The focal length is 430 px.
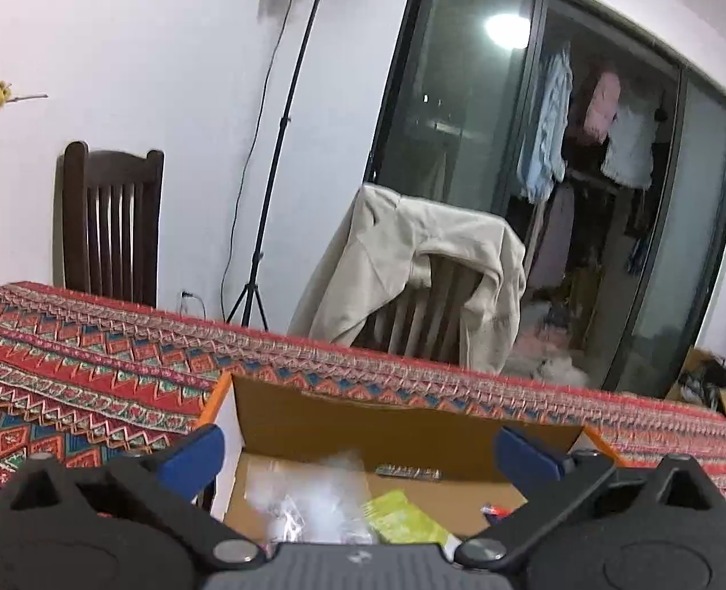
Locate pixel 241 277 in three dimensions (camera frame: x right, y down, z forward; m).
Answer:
(-0.505, -0.078, 1.732)

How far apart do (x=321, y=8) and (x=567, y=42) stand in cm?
162.4

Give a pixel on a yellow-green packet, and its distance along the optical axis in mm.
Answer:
(399, 519), 258 mm

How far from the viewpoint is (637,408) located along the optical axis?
23.76 inches

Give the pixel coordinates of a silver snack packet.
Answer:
(308,499)

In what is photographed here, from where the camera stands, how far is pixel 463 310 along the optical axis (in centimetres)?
113.8

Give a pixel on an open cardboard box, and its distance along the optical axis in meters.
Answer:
[399,428], 0.329 meters

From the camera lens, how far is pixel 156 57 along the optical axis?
2.629 ft

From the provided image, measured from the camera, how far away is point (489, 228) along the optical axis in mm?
1122

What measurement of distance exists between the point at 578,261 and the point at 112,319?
3.833 m

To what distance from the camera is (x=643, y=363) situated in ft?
7.692

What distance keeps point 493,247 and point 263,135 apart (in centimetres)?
101.3

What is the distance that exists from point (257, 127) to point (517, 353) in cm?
251.5

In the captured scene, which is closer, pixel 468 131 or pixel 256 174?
pixel 256 174

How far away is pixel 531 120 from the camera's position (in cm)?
234.1

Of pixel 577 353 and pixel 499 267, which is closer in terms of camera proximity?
pixel 499 267

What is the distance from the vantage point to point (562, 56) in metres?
2.163

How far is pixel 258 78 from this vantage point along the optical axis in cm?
147.6

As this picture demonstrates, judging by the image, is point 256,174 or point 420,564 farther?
point 256,174

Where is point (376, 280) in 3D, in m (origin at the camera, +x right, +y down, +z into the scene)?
(0.033, -0.037, 1.093)
